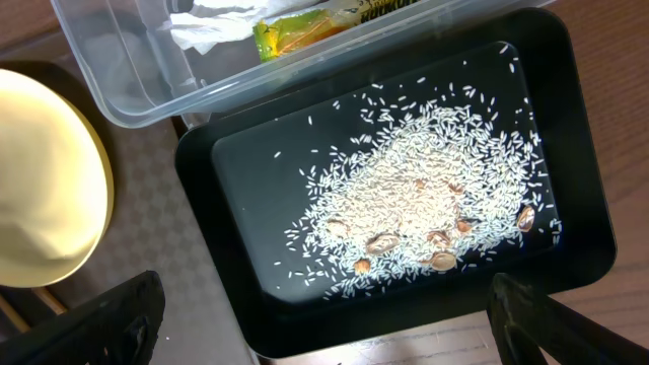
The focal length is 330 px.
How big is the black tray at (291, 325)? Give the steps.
Physical size: about 27.3 cm
Edges: (211, 254), (589, 136)
Size in pixels = sqrt((589 - 211)^2 + (254 - 136)^2) = 396 px
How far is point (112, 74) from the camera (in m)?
0.177
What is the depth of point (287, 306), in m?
0.289
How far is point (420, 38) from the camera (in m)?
0.226
